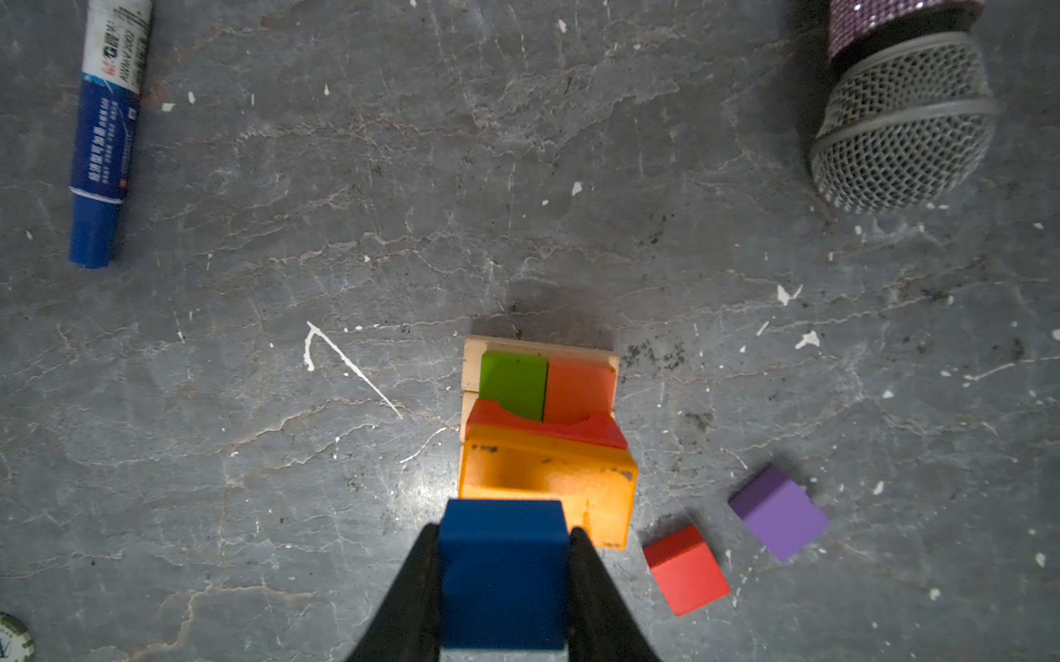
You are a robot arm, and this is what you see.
The side of the image the blue cube at (502, 541) must move toward to reach the small purple wooden cube at (774, 506) is the right.
The horizontal direction the blue cube at (502, 541) must move in the image to reach the red cube at (682, 564) is right.
In terms of distance from the viewer, the blue cube at (502, 541) is, compared with the small purple wooden cube at (774, 506), closer.
toward the blue cube at (502, 541), the camera-relative depth direction for the red cube at (682, 564): closer
